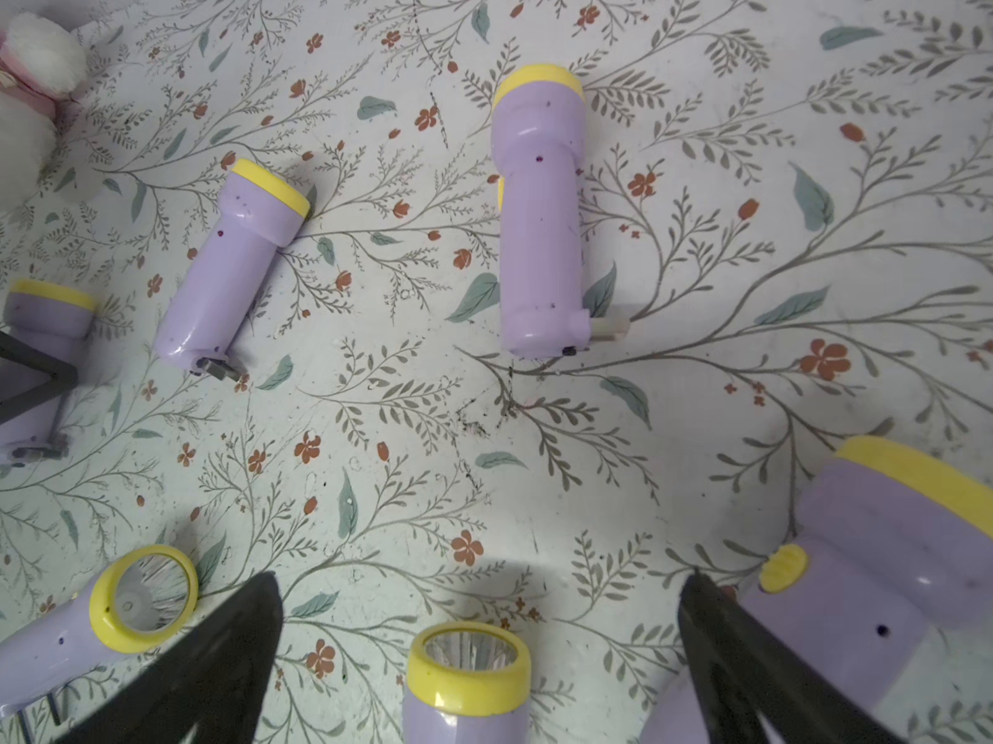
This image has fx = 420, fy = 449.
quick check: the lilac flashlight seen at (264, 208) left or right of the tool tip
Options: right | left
left
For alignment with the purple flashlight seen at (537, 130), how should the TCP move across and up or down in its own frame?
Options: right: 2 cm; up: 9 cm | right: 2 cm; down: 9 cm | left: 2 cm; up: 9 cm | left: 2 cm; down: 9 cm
right: 2 cm; up: 9 cm
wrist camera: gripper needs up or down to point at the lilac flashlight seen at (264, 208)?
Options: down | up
up
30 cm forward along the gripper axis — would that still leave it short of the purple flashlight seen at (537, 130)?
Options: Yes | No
No
